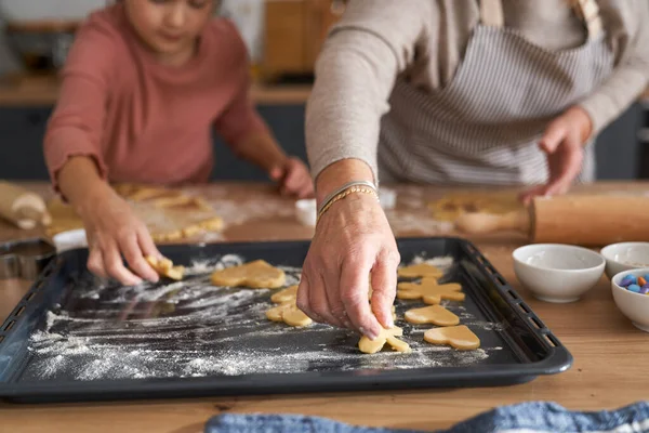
The range from the camera to the gold bracelet near (345,195) is 1.09 m.
The Euclidean distance from the white ceramic bowl near (557,271) to the heart shaped cookie near (250,276) measures 0.34 m.
Seen from the camera, the white ceramic bowl near (557,271) lies at a depth of 1.17 m.
Looking at the surface at (37,218) and the heart shaped cookie near (250,276), the camera sits closer to the heart shaped cookie near (250,276).
The actual distance between the surface at (128,305) and the gold bracelet near (345,195) is close to 0.29 m.
Looking through the camera, the surface at (128,305) is about 1.21 m away.
The surface at (444,115) appears at a camera distance of 1.65 m.
The surface at (639,293) is at a depth of 1.09 m.
